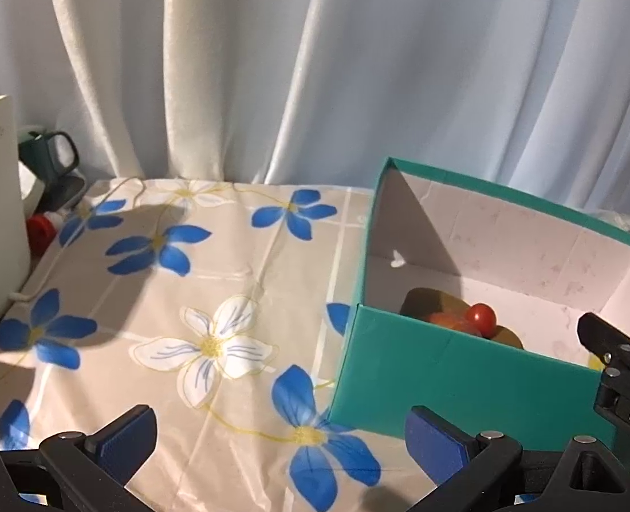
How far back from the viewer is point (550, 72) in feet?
1.550

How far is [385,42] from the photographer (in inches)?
17.10

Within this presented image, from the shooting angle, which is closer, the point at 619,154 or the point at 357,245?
the point at 357,245

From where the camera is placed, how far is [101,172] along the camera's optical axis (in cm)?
50.2

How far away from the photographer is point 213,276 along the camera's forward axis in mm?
376

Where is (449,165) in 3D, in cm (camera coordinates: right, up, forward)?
(18.5, 12.7, 56.0)

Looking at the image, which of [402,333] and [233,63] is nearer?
[402,333]

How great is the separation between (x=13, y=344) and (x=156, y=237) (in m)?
0.182

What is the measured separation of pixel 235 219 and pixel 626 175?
61.4cm

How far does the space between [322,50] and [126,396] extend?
37.9cm

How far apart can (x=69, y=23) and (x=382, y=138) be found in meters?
0.388

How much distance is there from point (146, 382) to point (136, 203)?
0.833 ft

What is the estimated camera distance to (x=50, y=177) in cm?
45.5

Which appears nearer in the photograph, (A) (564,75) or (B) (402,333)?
(B) (402,333)

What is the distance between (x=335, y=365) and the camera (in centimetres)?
31.6

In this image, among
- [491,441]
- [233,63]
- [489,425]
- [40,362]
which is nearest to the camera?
[491,441]

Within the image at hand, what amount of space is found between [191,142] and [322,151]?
0.513 ft

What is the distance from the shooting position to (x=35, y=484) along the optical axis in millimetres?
68

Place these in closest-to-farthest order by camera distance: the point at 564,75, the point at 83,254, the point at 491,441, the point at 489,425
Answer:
the point at 491,441, the point at 489,425, the point at 83,254, the point at 564,75

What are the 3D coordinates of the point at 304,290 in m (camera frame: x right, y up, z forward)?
(-0.009, -0.031, 0.379)

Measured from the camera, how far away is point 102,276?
1.190 ft

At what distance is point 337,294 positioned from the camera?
38.0cm

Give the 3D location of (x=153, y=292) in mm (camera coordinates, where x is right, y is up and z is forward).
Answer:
(-140, -30, 355)
